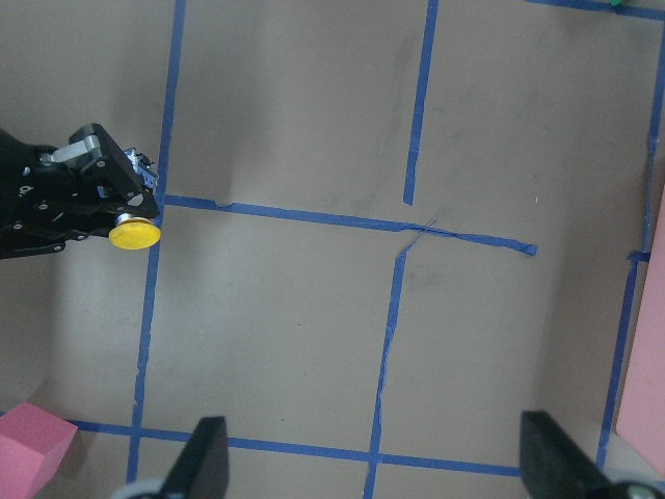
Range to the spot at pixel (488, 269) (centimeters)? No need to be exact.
The spot at pixel (488, 269) sits about 49 cm away.

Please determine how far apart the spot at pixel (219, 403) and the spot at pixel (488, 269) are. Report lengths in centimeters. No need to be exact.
~31 cm

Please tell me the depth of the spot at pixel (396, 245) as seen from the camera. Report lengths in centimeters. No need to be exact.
The depth is 48 cm.

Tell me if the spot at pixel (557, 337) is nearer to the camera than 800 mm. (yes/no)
Yes.

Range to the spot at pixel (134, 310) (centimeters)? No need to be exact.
About 48 cm.

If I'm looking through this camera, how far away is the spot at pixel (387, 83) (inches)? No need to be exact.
That's 18 in.

